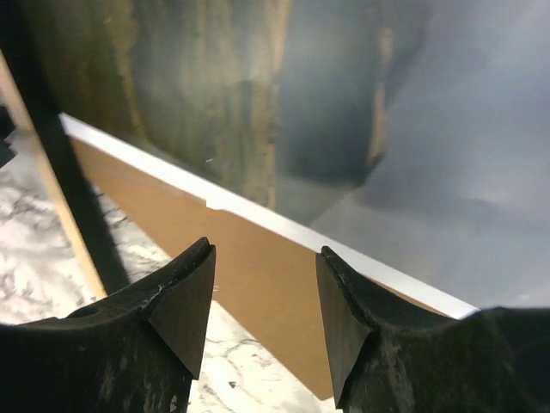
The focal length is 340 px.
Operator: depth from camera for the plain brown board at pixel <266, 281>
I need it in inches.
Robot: 8.6
